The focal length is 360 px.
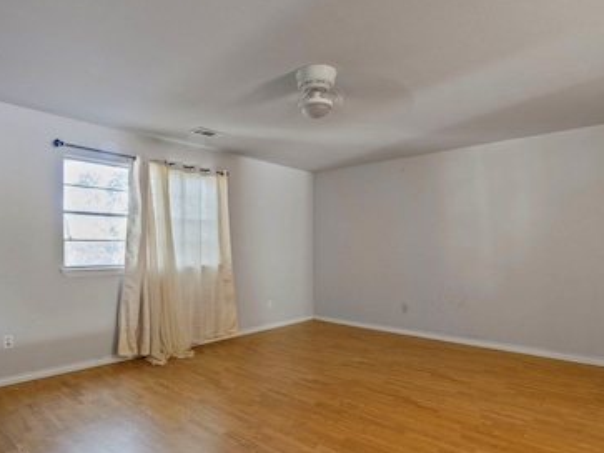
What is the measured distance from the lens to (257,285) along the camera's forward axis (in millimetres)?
5013

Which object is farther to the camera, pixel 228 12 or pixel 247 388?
pixel 247 388

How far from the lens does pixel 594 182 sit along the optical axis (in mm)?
4017

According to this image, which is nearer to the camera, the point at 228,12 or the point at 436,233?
the point at 228,12

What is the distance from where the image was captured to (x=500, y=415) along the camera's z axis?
2603 mm

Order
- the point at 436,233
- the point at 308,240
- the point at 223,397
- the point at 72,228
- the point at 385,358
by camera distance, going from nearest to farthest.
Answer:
the point at 223,397
the point at 72,228
the point at 385,358
the point at 436,233
the point at 308,240

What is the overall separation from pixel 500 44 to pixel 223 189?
119 inches

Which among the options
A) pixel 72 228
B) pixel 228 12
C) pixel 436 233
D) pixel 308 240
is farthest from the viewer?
pixel 308 240

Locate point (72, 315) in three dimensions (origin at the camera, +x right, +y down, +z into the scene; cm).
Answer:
(-218, 85, 312)

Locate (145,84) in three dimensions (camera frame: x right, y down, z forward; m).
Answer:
(-1.15, -1.00, 2.58)

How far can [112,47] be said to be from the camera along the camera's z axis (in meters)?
2.10

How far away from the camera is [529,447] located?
220 centimetres

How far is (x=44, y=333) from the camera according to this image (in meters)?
2.92

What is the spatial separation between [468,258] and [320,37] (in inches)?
136

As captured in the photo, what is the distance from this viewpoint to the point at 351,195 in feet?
18.5

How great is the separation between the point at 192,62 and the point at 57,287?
233 centimetres

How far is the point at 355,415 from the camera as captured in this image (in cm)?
248

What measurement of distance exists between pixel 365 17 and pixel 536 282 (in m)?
3.53

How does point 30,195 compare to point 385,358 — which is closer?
point 30,195

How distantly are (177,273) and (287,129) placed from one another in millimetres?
1941

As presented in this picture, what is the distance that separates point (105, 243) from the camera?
11.3 feet

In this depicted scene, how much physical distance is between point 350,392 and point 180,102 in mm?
2712

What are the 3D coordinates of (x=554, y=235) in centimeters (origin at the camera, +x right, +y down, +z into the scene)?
(258, 14, 416)
